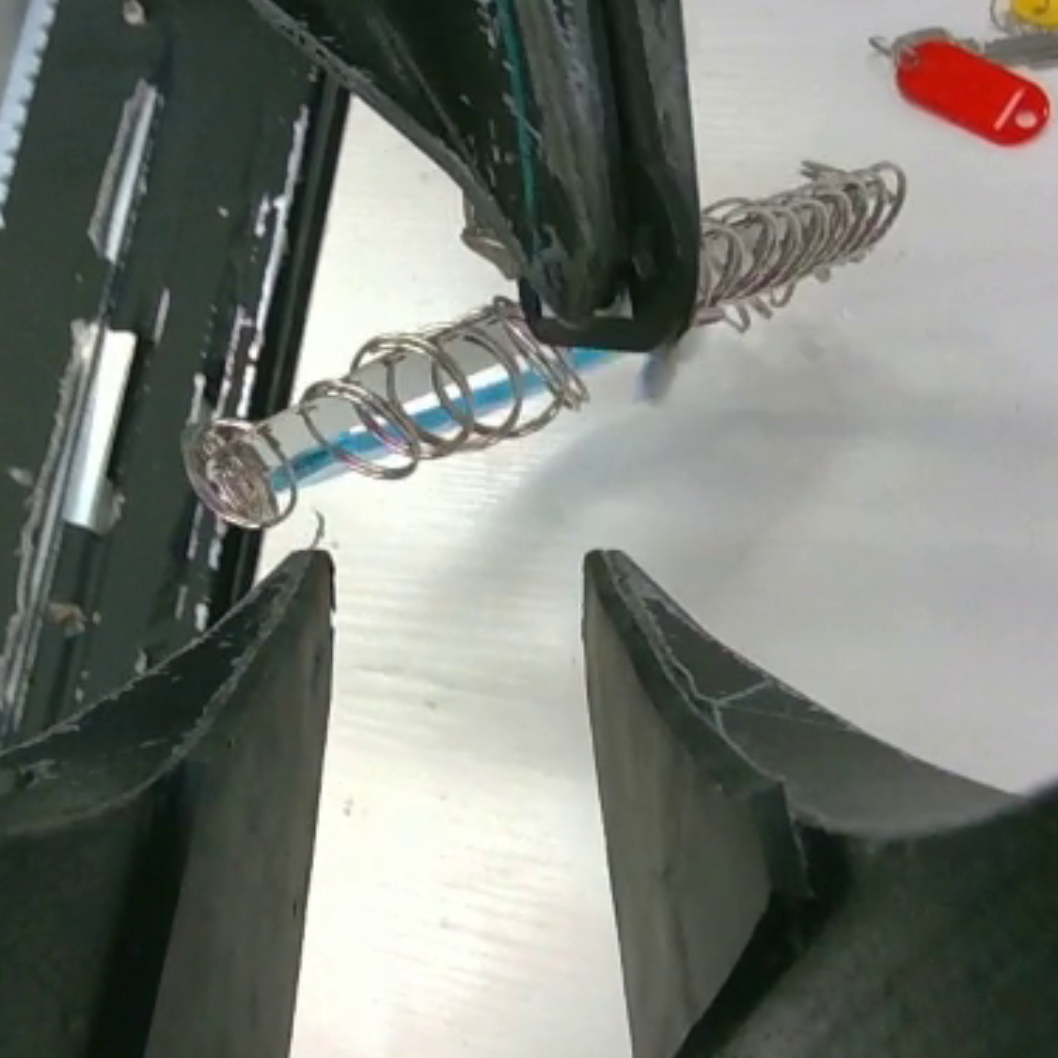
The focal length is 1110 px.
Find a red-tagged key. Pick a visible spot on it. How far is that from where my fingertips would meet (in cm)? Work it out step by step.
Where the fingertips would meet: at (460, 571), depth: about 14.9 cm
Red-tagged key: at (955, 83), depth: about 34.5 cm
Ahead = object depth - fingertip depth = 34.5 - 14.9 = 19.6 cm
Right of the fingertips: about 15.4 cm
Down from the fingertips: about -13.1 cm
Distance = sqrt(ahead^2 + right^2 + down^2) = sqrt(19.6^2 + 15.4^2 + (-13.1)^2) = 28.2 cm
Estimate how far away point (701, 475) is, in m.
0.336
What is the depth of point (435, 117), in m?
0.139
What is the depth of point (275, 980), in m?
0.099
